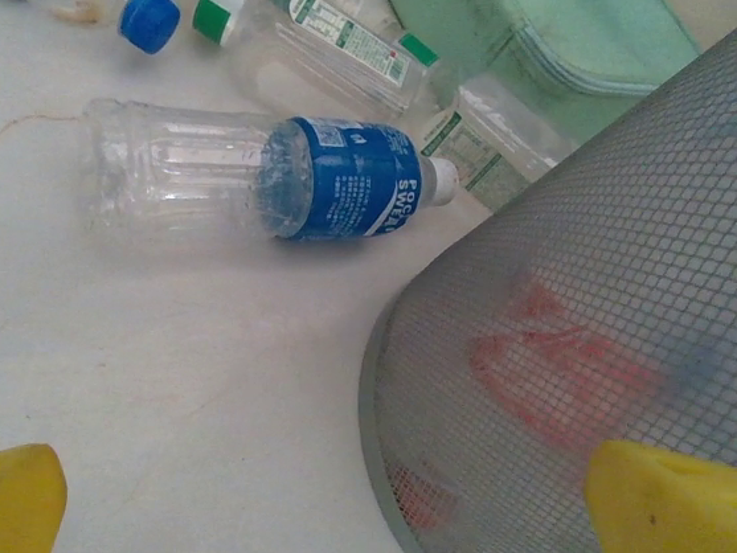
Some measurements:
TCP correction for the mint-green pouch seen at column 551, row 12 - Right by 158mm; up by 83mm.
wrist frame vert delta from the gripper axis to the blue-labelled bottle seen at column 289, row 177 - Up by 10mm.
the bin seen at column 578, row 357 distance from fingertips - 112mm.
L/R of the blue-labelled bottle seen at column 289, row 177 w.r.t. gripper - Left.
the blue-labelled bottle seen at column 289, row 177 axial distance ahead of gripper - 165mm.
